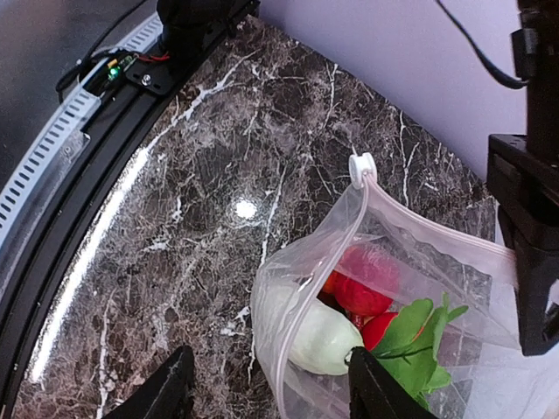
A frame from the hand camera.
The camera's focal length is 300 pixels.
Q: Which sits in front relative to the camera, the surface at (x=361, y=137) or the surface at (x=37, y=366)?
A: The surface at (x=37, y=366)
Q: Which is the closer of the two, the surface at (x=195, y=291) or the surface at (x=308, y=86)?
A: The surface at (x=195, y=291)
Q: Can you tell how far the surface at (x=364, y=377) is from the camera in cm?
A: 7.7 cm
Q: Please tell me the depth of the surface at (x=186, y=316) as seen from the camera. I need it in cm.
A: 30.6 cm
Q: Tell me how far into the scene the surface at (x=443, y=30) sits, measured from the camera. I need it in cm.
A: 40.7 cm
